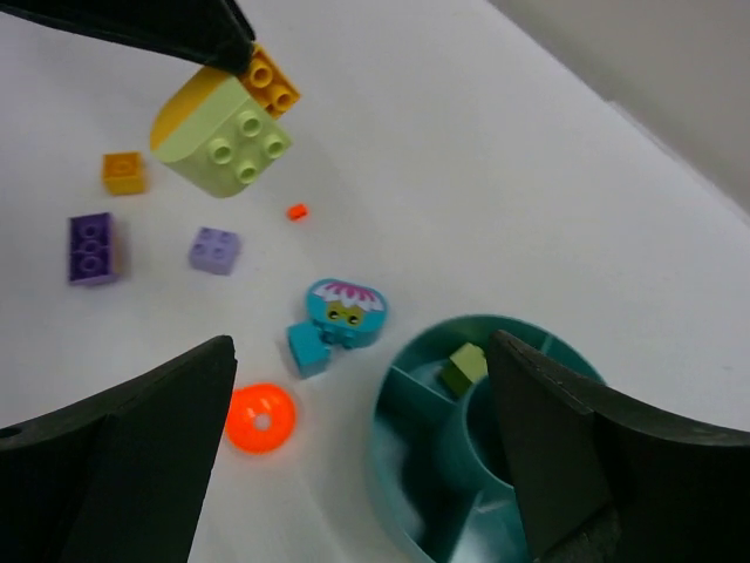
Input: what sideways direction should the light green lego located at column 225, row 158 move in to be centred in the image horizontally?
Options: right | left
Output: right
Input: Would carrying the yellow lego located at column 123, row 176 to the light green lego located at column 225, row 158 move it farther from the camera or closer to the camera?
Options: farther | closer
Output: closer
Input: Name the horizontal side of the teal bowl located at column 438, row 477, as seen in the picture, where the gripper is.
Options: left | right
Output: left
Input: Which side of the teal bowl located at column 438, row 477 is the yellow lego located at column 123, row 176 on in the image, left or right?
Options: left | right
Output: left
Input: Which direction on screen, down or up, brings the teal bowl located at column 438, row 477 to the light green lego located at column 225, row 158?
Options: down | up
Output: up
Input: With the camera as the reference point, is the light green lego located at column 225, row 158 farther or closer than the teal bowl located at column 438, row 477?
Options: closer | farther
Output: closer
Input: When the yellow lego located at column 123, row 176 is moved to the teal bowl located at column 438, row 477, is the motion up or down in the image?
Options: up | down
Output: down
